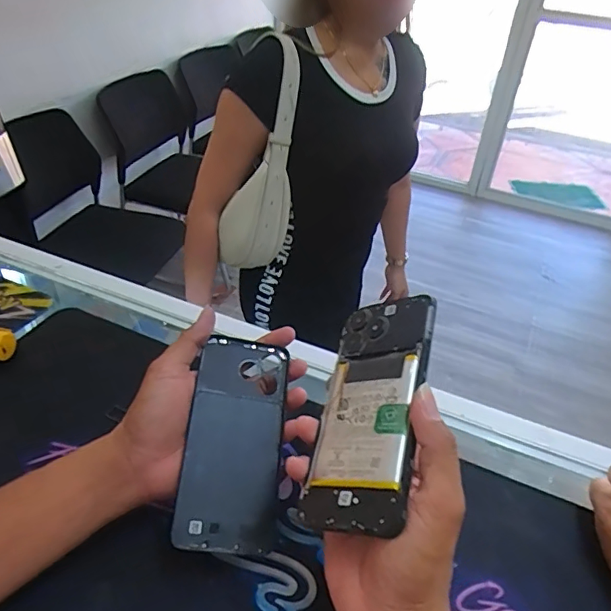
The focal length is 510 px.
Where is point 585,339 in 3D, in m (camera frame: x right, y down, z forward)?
(1.175, 0.143, 2.146)

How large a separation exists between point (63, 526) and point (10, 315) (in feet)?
0.990

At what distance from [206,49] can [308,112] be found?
5.397 feet

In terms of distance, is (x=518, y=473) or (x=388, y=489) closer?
(x=388, y=489)

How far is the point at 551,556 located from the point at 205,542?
0.271 m

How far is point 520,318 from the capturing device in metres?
2.286

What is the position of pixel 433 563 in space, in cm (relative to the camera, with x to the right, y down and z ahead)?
(6.7, 13.5, 26.8)

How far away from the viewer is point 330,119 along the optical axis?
2.728 feet

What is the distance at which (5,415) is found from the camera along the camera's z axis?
0.476 m

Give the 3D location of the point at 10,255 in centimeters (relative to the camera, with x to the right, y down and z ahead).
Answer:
(-37.2, -6.3, 64.4)

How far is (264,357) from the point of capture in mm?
448

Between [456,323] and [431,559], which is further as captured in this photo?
[456,323]

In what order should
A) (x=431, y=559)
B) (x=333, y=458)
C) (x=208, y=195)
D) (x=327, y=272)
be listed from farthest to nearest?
(x=327, y=272) → (x=208, y=195) → (x=333, y=458) → (x=431, y=559)

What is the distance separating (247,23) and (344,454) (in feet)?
8.122

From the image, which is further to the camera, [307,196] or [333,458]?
[307,196]

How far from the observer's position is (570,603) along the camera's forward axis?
377mm

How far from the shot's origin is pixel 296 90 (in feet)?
2.590

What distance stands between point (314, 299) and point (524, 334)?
1.466 metres

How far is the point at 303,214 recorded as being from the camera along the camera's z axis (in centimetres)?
91.9

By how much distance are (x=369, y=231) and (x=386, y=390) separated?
0.716 metres

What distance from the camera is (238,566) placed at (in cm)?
38.3

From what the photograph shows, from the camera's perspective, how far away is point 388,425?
1.023ft

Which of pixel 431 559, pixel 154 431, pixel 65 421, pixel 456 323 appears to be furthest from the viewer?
pixel 456 323
